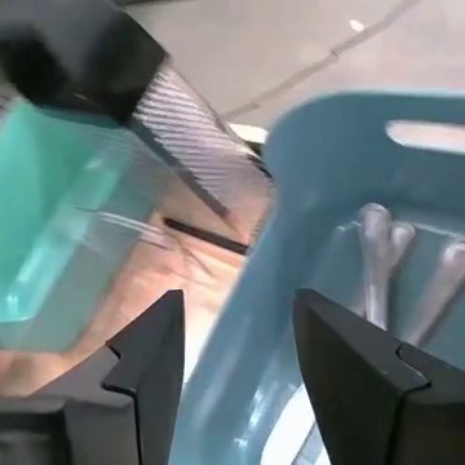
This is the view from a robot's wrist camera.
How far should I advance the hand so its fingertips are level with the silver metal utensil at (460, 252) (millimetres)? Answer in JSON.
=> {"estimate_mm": 151}
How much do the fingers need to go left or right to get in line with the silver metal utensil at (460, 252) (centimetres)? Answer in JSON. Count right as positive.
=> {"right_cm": 15.3}
